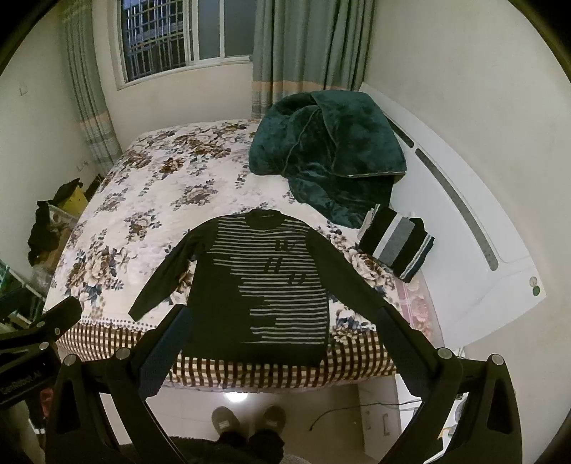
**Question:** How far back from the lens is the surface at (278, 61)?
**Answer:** 1317 millimetres

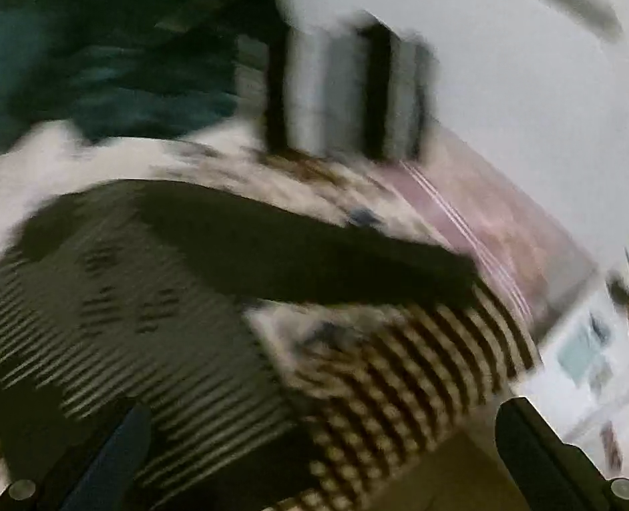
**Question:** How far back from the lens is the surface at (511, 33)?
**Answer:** 506 millimetres

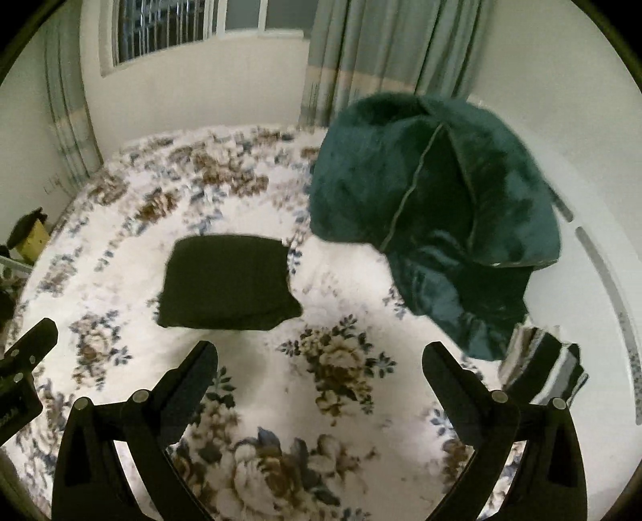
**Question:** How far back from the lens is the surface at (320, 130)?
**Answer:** 1086 millimetres

